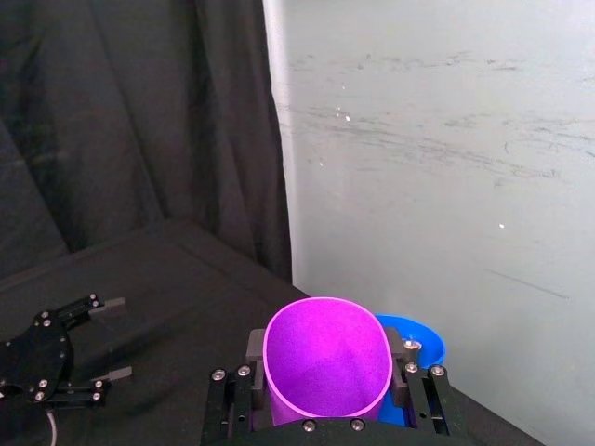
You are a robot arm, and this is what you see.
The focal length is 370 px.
**Question:** What is the distance between the camera and point (122, 102), in cm? Digits only.
**Answer:** 68.5

**Question:** Which is closer to the camera if you compare point (504, 331) and point (256, 205)?
**Answer:** point (504, 331)

**Question:** Which lies at a shorter distance from the camera: point (110, 363) or point (417, 80)?
**Answer:** point (110, 363)

**Question:** How far does point (80, 108) lie from the point of view of this shot, in cm? Digits only.
**Answer:** 65.0

**Question:** What depth does the camera see point (309, 30) at, in cm? Digits only.
**Answer:** 72.1

**Question:** How far do you reckon point (309, 30) is from point (110, 363), in cm? Digits only.
**Answer:** 67.2

**Question:** Using depth, how far is point (417, 80) from point (504, 331), in cm? Digits only.
**Answer:** 46.3

